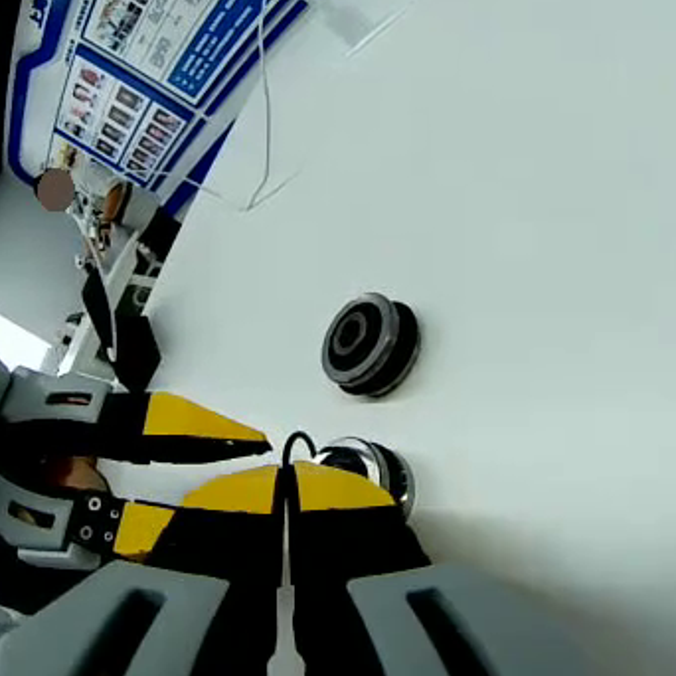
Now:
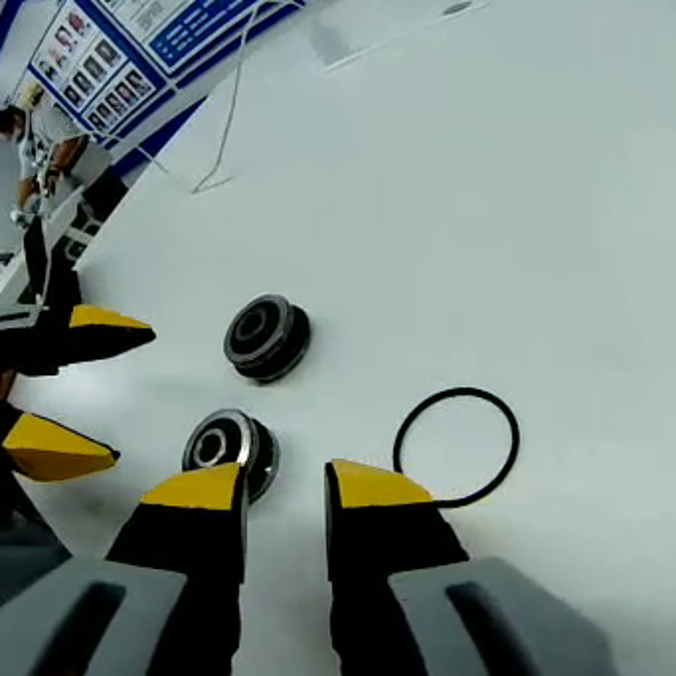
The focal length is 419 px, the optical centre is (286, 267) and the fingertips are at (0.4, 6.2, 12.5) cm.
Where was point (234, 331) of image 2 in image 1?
[331, 345]
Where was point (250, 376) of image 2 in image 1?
[359, 393]
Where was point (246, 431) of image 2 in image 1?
[369, 459]
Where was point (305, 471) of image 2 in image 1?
[443, 493]
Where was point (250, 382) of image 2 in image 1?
[361, 400]
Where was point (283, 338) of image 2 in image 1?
[392, 343]
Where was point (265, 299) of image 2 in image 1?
[360, 301]
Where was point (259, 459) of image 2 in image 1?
[392, 488]
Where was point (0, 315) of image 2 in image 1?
[54, 393]
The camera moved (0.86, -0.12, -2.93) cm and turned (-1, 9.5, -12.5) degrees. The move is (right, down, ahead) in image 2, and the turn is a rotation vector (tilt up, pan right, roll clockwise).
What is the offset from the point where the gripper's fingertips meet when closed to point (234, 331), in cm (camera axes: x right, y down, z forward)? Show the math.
Same point in image 1: (331, 345)
Lens distortion: too large to triangulate
Depth ≈ 21.0 cm
Right of the camera = (x - centre x) × depth / focal length = (234 - 286) × 21.0 / 419 = -2.6 cm
Down from the camera = (y - centre y) × depth / focal length = (331 - 267) × 21.0 / 419 = 3.2 cm
Offset = (right, down, depth) - fingertips = (-2.6, 3.2, 21.0) - (0.4, 6.2, 12.5) = (-3.0, -3.0, 8.5) cm
Between the fingers? no
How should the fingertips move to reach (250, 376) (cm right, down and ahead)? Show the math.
Same point in image 1: (359, 393)
Lens distortion: too large to triangulate
Depth ≈ 19.6 cm
Right of the camera = (x - centre x) × depth / focal length = (250 - 286) × 19.6 / 419 = -1.7 cm
Down from the camera = (y - centre y) × depth / focal length = (376 - 267) × 19.6 / 419 = 5.1 cm
Offset = (right, down, depth) - fingertips = (-1.7, 5.1, 19.6) - (0.4, 6.2, 12.5) = (-2.1, -1.1, 7.1) cm
Between the fingers? no
